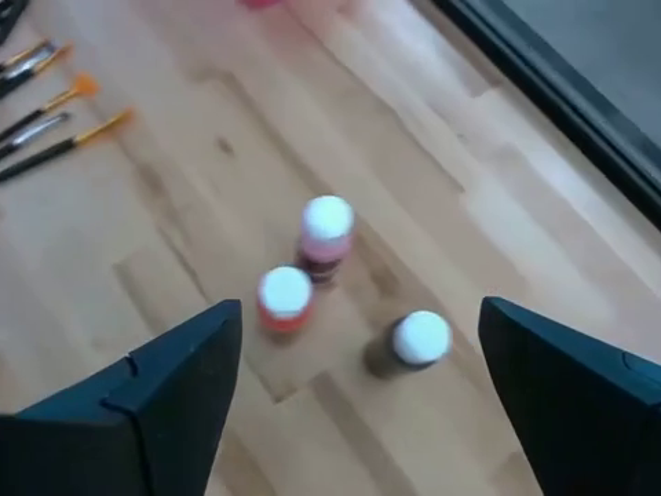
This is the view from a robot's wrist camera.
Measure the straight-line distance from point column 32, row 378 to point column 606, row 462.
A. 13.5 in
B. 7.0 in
A

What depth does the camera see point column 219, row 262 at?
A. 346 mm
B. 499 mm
A

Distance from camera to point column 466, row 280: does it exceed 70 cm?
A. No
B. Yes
A

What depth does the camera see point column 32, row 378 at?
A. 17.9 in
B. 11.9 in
B

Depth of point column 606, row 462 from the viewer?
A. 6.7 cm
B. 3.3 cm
A

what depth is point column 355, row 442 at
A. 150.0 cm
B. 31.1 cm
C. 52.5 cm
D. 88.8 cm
B

